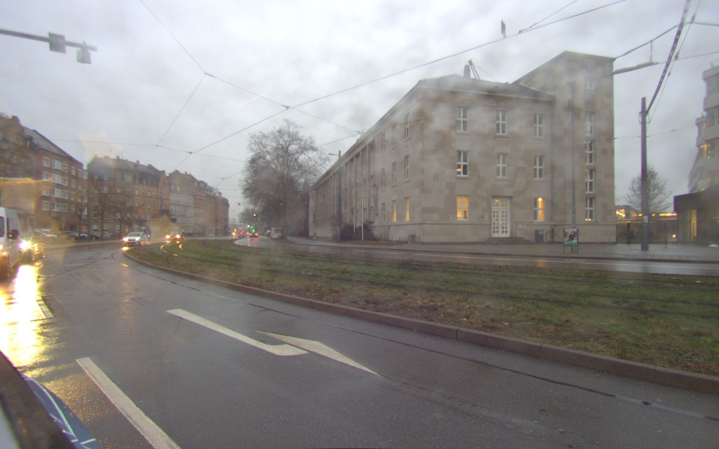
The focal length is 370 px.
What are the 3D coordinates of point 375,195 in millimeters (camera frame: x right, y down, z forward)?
(2297, -2874, 40072)

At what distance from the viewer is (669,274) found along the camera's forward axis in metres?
10.9

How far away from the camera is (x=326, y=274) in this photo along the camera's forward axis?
11.7m

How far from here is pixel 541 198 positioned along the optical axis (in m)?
31.7

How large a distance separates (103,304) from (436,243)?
24.5m

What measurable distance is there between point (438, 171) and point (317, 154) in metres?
26.7

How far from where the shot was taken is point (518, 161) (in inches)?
1230

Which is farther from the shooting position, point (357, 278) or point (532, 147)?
point (532, 147)

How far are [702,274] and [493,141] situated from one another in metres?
21.7

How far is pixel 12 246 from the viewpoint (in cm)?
1359

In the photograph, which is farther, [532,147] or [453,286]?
[532,147]

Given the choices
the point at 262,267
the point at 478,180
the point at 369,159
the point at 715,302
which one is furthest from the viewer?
the point at 369,159

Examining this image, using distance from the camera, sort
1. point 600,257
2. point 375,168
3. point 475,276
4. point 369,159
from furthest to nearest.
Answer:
point 369,159 > point 375,168 > point 600,257 > point 475,276

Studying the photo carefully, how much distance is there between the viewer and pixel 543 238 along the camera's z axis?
99.3 ft

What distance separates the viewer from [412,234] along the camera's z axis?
30.5 m

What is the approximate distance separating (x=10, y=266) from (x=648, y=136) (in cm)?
3150

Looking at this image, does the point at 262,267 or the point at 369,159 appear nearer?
the point at 262,267

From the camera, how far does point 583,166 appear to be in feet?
102

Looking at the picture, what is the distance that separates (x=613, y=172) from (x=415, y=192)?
1724 cm

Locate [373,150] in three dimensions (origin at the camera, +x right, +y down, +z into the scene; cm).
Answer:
(222, -807, 4269)

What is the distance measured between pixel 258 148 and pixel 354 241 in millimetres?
23267

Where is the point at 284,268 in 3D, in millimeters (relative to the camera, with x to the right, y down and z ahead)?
(-2602, 1659, 14055)

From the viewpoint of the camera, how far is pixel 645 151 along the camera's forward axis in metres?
22.1
